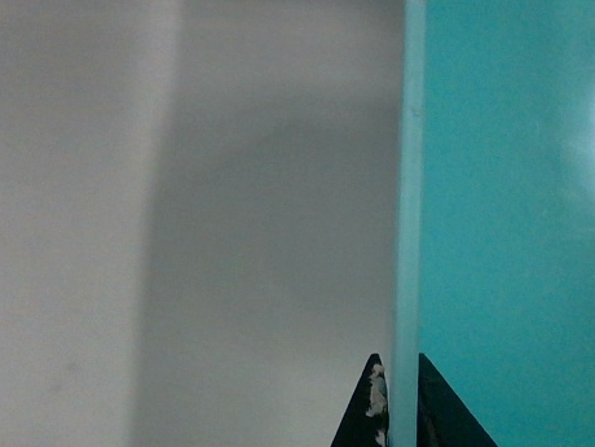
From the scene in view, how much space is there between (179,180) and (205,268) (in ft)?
0.174

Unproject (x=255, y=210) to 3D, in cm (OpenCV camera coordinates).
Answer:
(-2.2, -0.7, 28.2)

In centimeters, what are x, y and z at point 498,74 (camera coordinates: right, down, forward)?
(7.3, -5.4, 18.6)

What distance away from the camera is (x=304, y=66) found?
0.280 m

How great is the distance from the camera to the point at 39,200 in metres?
0.281

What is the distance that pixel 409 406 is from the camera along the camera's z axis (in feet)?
0.250

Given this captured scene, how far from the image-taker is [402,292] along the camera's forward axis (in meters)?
0.087

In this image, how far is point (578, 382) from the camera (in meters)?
0.166

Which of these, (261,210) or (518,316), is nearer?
(518,316)

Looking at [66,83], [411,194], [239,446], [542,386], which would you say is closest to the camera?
[411,194]

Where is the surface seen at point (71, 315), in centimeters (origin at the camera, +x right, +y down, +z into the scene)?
(-11.0, 4.5, 26.1)

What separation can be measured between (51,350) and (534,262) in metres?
0.219

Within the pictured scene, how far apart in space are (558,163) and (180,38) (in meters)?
0.217

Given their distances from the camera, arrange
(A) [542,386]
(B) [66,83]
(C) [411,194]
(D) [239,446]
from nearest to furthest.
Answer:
(C) [411,194]
(A) [542,386]
(D) [239,446]
(B) [66,83]

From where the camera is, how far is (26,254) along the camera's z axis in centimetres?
28.0

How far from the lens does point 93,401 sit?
0.806 ft

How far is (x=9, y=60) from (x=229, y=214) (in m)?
0.142

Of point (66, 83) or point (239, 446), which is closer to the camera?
point (239, 446)

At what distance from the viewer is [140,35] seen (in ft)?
1.016

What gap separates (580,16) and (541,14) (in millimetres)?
15

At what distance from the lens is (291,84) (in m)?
0.277

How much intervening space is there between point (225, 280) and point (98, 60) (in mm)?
141

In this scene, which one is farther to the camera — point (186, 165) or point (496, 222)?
point (186, 165)
